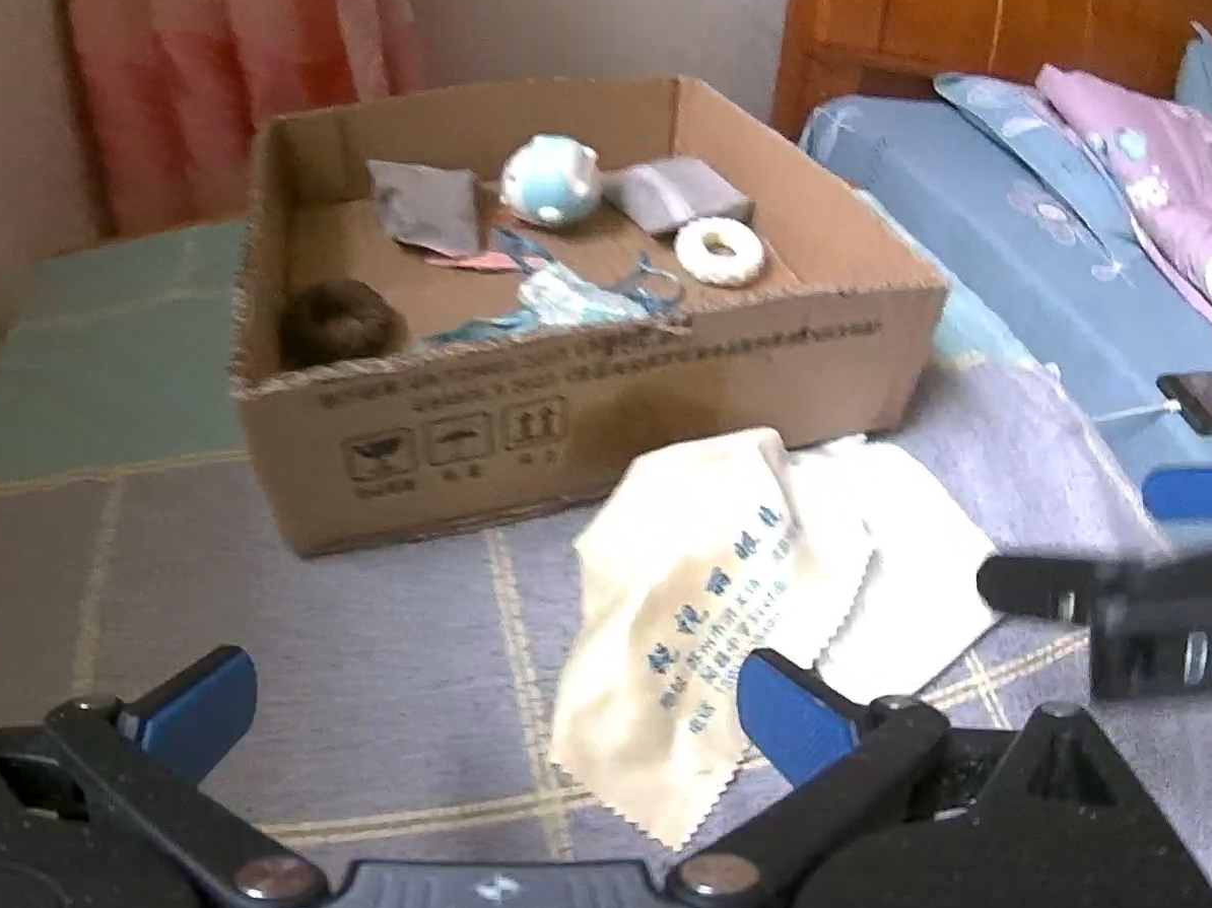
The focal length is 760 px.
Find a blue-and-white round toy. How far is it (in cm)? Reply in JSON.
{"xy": [547, 181], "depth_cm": 35.1}
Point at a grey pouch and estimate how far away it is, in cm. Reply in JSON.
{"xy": [660, 194], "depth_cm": 36.8}
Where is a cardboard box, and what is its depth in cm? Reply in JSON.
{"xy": [457, 437], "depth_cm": 23.5}
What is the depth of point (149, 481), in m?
0.286
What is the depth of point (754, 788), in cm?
19.7
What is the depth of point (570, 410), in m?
0.238
